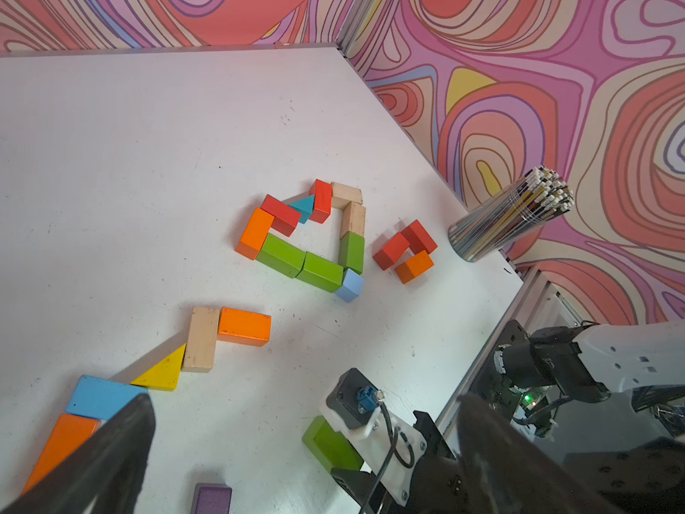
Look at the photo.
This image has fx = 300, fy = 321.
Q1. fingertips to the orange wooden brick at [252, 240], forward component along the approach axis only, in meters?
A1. 0.30 meters in the pointing direction.

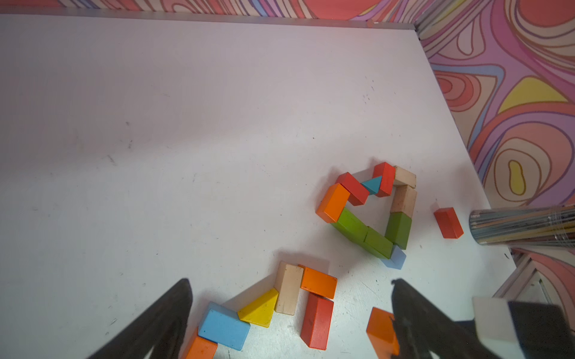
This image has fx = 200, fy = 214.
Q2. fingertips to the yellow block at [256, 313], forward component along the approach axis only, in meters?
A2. 0.10 meters in the pointing direction.

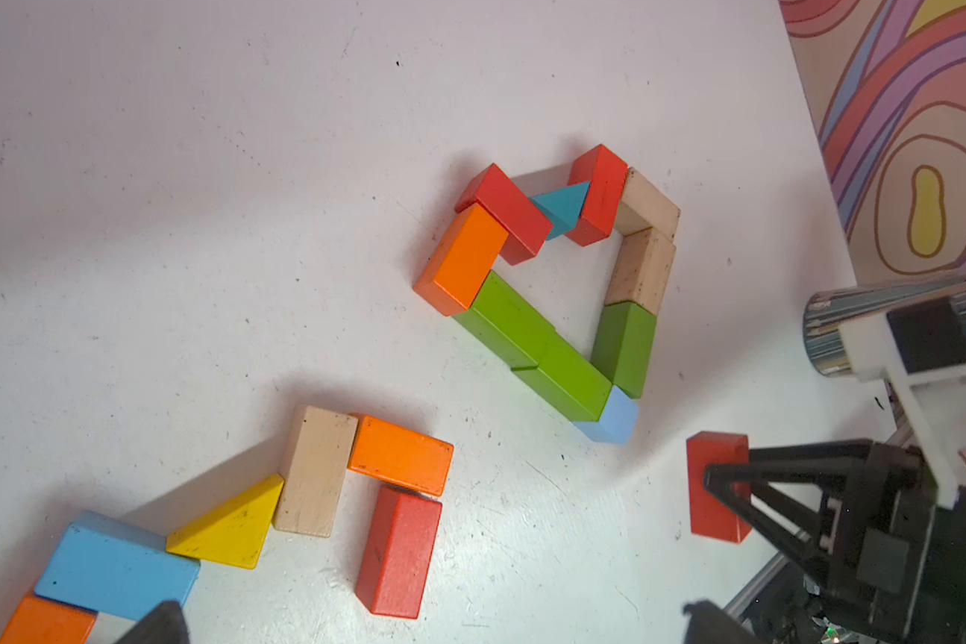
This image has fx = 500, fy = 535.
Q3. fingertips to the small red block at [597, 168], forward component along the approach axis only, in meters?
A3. 0.32 meters in the pointing direction.

